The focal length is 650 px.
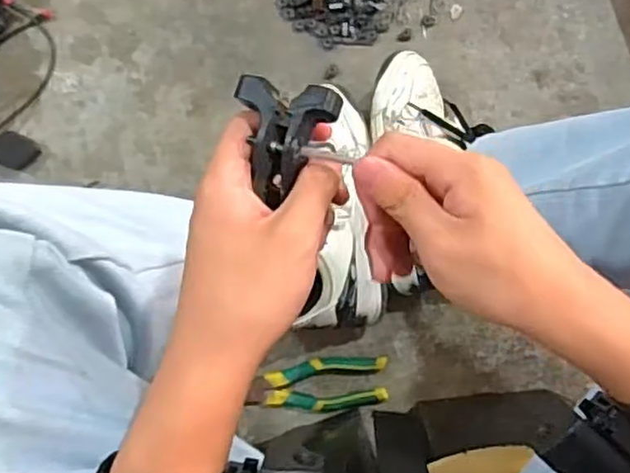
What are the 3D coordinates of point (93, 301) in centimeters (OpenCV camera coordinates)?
(-11.7, 3.4, 40.8)

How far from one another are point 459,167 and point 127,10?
2.134ft

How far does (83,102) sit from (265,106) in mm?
582

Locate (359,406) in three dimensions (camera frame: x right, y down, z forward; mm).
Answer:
(61, 198, 794)

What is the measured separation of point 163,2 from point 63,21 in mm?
117

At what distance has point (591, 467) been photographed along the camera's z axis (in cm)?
30.9

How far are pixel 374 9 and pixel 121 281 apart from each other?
0.491 meters

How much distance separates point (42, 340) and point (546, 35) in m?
0.673

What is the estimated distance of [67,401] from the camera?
1.176 feet

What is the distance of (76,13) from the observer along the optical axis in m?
0.834

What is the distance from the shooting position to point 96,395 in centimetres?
36.6

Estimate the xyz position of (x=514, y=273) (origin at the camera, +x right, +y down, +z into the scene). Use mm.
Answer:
(90, 16, 282)

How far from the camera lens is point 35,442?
1.139 feet

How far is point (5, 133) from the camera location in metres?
0.832

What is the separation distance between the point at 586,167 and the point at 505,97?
309mm

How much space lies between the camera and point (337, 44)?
31.57 inches

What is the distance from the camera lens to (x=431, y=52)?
791mm

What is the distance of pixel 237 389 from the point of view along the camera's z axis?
30.8cm
